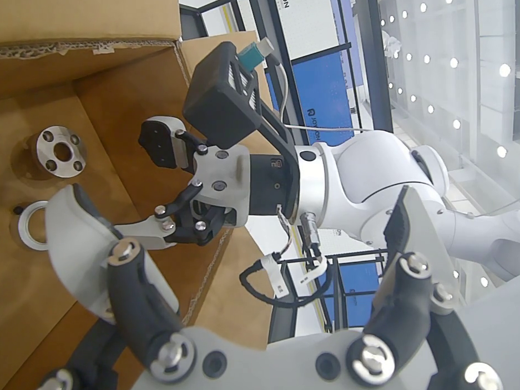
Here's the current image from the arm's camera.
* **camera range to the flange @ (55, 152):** 0.271 meters.
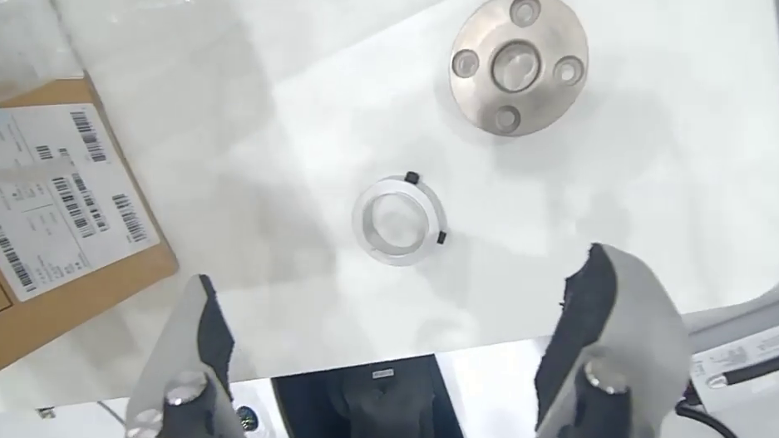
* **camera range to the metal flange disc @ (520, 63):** 0.163 meters.
